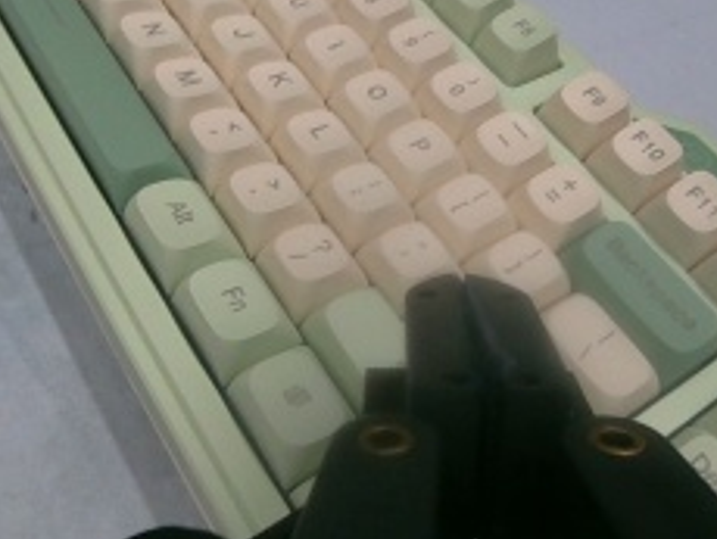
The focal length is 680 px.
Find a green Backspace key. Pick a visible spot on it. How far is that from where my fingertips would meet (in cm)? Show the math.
Where the fingertips would meet: at (460, 366), depth: about 11.2 cm
Green Backspace key: at (643, 297), depth: about 14.0 cm
Forward = object depth - fingertip depth = 14.0 - 11.2 = 2.8 cm
Right of the fingertips: about 4.0 cm
Down from the fingertips: about -1.2 cm
Distance = sqrt(forward^2 + right^2 + down^2) = sqrt(2.8^2 + 4.0^2 + (-1.2)^2) = 5.0 cm
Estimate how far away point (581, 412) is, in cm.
7.9
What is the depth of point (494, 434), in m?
0.078
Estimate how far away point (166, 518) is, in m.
0.133
